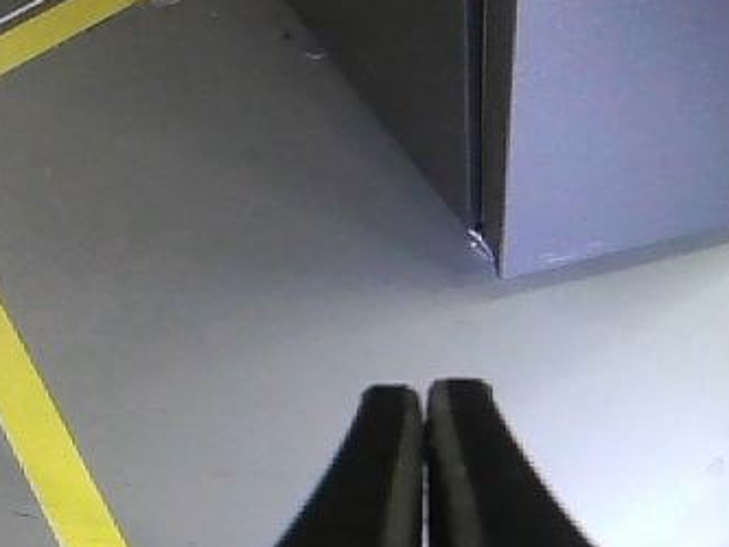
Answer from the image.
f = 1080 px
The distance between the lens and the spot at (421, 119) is 105.2 cm.
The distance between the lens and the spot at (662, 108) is 84.4 cm.
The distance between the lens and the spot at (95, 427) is 113.3 cm.
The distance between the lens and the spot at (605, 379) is 109.8 cm.
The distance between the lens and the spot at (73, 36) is 130.5 cm.
